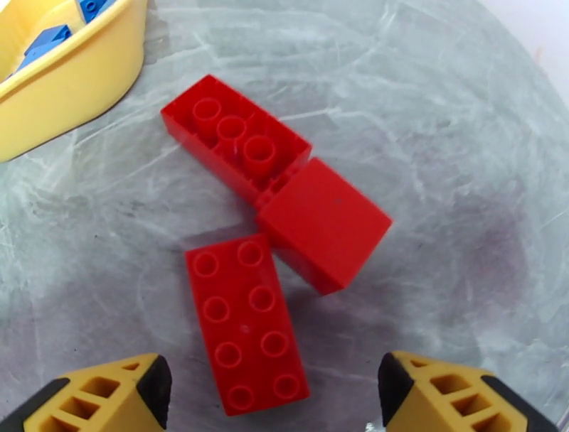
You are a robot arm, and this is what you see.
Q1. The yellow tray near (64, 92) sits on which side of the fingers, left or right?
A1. left

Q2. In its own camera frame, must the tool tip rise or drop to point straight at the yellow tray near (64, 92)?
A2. up

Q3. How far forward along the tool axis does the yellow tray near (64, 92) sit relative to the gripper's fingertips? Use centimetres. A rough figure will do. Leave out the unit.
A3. 7

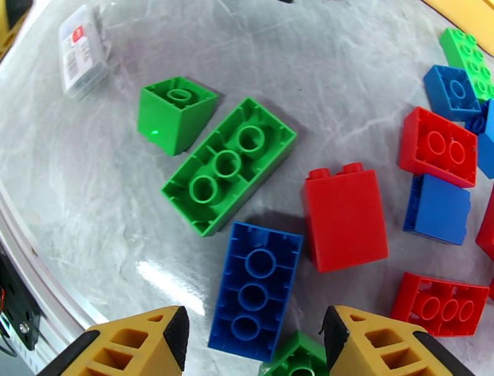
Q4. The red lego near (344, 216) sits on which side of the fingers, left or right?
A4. right

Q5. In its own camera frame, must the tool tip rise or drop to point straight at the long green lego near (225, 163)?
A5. up

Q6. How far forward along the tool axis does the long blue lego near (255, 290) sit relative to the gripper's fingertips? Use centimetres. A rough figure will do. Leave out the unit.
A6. 2

